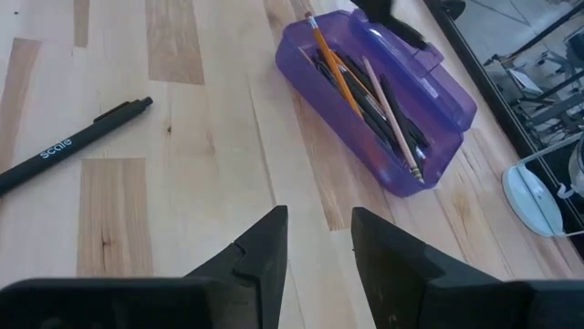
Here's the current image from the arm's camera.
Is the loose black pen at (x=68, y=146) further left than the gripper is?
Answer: Yes.
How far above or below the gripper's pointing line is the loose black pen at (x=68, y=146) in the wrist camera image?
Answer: Up 0.1 cm.
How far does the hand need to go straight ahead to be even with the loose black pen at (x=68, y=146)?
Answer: 8.5 cm.
